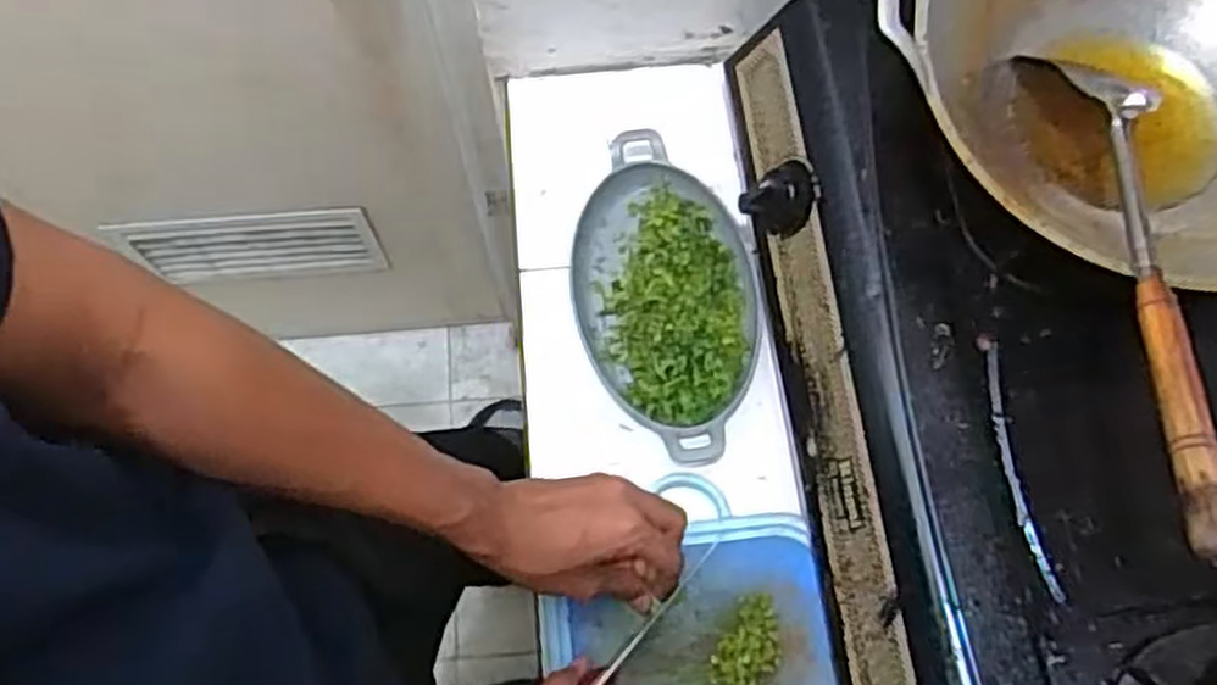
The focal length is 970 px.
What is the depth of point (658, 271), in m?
0.71
